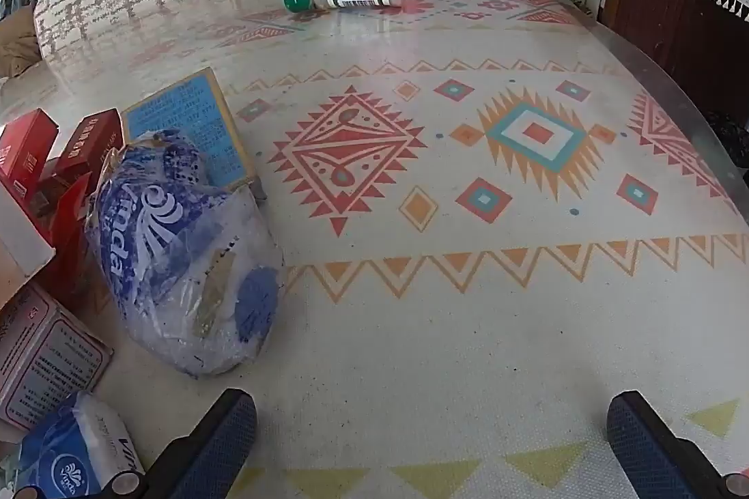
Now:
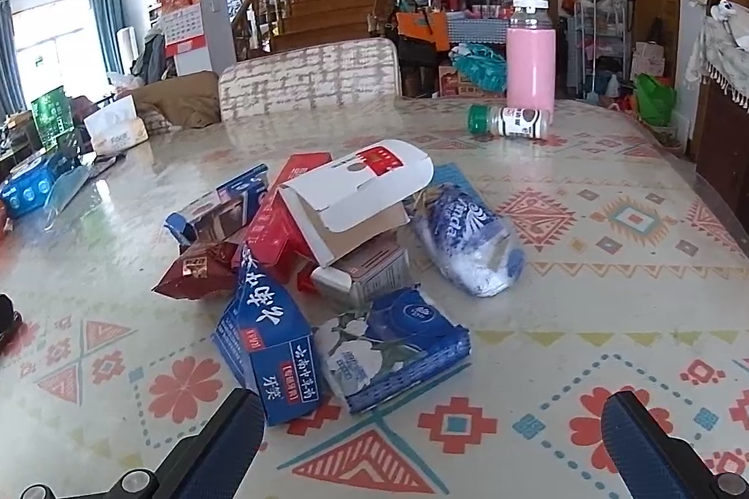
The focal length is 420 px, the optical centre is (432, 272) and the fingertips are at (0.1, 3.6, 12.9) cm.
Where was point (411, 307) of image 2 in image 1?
[61, 463]
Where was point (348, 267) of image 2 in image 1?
out of view
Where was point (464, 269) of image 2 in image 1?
[151, 343]
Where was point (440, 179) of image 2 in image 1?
[147, 127]
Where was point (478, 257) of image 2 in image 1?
[166, 318]
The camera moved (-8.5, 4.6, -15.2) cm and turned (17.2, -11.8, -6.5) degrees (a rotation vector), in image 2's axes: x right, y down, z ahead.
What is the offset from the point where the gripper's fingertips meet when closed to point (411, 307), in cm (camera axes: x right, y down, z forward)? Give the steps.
In image 1: (61, 463)
Lens distortion: too large to triangulate
Depth by eye ≈ 22.8 cm
Right of the camera = (x - centre x) · depth / focal length = (411 - 432) · 22.8 / 420 = -1.1 cm
Down from the camera = (y - centre y) · depth / focal length = (307 - 272) · 22.8 / 420 = 1.9 cm
Offset = (right, down, depth) - fingertips = (-1.1, 1.9, 22.8) - (0.1, 3.6, 12.9) = (-1.2, -1.7, 9.9) cm
Between the fingers? no
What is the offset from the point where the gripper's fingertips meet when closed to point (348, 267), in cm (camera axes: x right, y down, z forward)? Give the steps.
In image 1: out of view, so can't triangulate
Depth by eye ≈ 24.4 cm
Right of the camera = (x - centre x) · depth / focal length = (348 - 432) · 24.4 / 420 = -4.9 cm
Down from the camera = (y - centre y) · depth / focal length = (267 - 272) · 24.4 / 420 = -0.3 cm
Offset = (right, down, depth) - fingertips = (-4.9, -0.3, 24.4) - (0.1, 3.6, 12.9) = (-5.0, -3.9, 11.5) cm
Between the fingers? no
